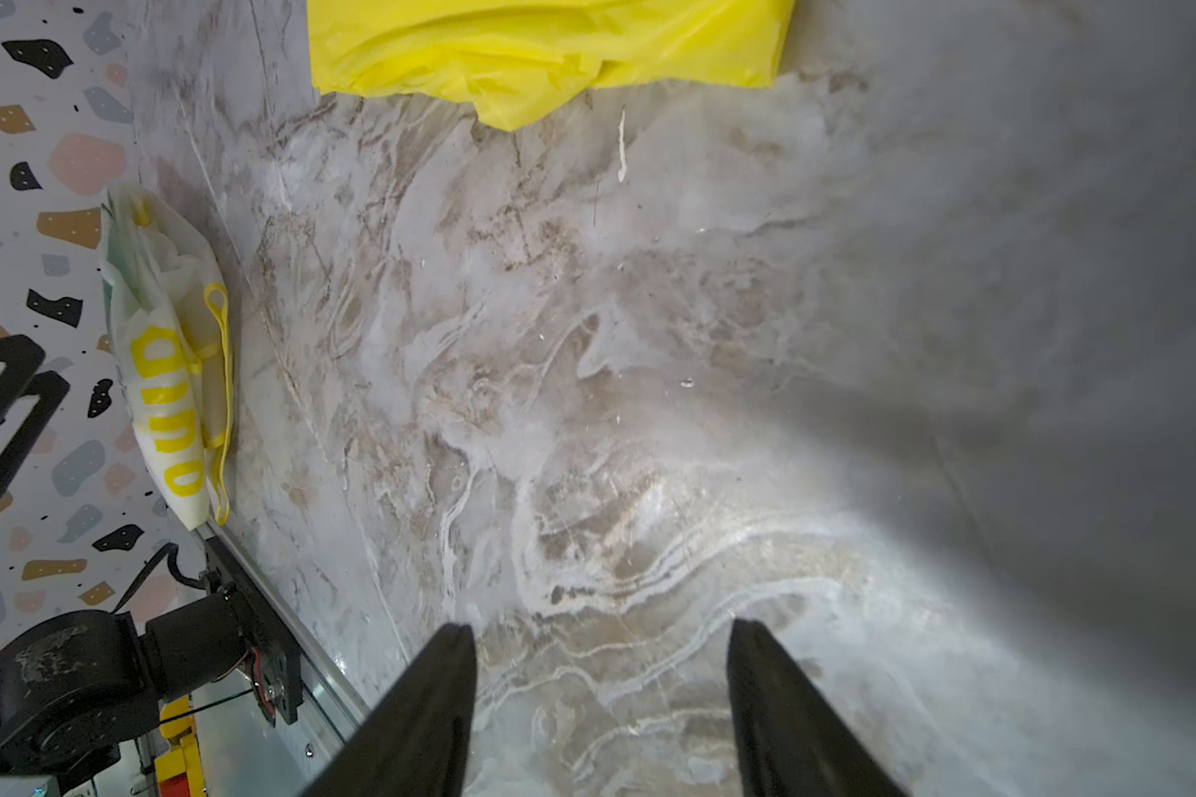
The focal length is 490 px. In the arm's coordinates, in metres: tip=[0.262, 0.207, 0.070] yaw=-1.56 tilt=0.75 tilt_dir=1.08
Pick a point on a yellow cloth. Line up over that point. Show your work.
Yellow cloth: pixel (493, 18)
Going straight down, the gripper lands at: (735, 540)
Offset right in the image ≈ -0.071 m
Offset up in the image ≈ 0.140 m
Image right, in the arm's axes = (cos(yaw), sin(yaw)) = (cos(-1.56), sin(-1.56)) = (0.011, -1.000)
Image up, in the arm's axes = (-sin(yaw), cos(yaw)) = (1.000, 0.011)
Move = offset right × image right + offset up × image up = -0.071 × (0.011, -1.000) + 0.140 × (1.000, 0.011) = (0.139, 0.073) m
Goal = tip + move = (0.262, 0.207) + (0.139, 0.073) = (0.401, 0.280) m
Length of the move = √(0.139² + 0.073²) = 0.157 m
Lined up before the move (within 0.02 m)? 0.157 ≥ 0.02, so no
